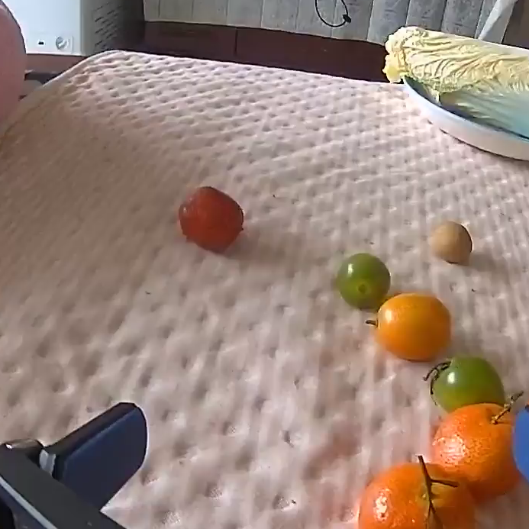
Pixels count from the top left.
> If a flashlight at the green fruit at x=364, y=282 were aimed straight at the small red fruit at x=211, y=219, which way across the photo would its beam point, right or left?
left
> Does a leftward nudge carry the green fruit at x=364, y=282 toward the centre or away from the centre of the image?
toward the centre
